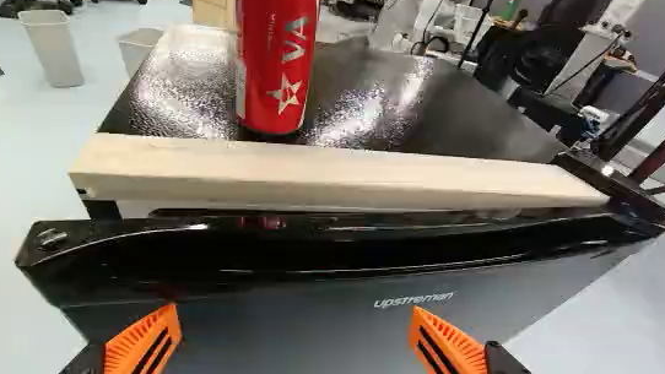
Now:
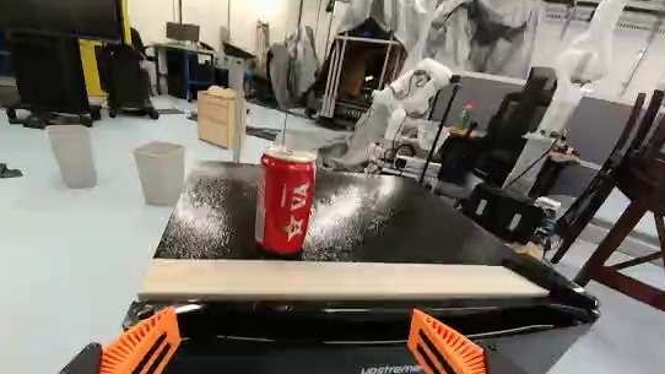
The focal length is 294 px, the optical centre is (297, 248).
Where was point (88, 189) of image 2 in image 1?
[75, 88]
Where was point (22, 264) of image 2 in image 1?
[15, 171]
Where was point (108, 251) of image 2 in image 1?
hidden
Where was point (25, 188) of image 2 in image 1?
[7, 87]
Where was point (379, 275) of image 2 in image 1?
[396, 167]
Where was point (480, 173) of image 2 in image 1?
[520, 77]
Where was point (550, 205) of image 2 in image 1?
[595, 116]
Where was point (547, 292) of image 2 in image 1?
[607, 198]
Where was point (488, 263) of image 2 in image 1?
[536, 160]
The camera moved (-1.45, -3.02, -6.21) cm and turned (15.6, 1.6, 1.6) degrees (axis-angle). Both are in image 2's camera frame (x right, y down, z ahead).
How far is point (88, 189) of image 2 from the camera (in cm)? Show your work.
Same point in image 1: (75, 88)
Lens distortion: small
Corrected for the turn = (75, 88) rotated by (-15.6, -1.6, -1.6) degrees = (82, 184)
Shift in x = 82 − 88 = -6 px, too small to triangulate
Depth ≈ 214.4 cm
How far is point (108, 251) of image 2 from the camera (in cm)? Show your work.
Same point in image 1: hidden, so can't triangulate
Depth ≈ 154.6 cm
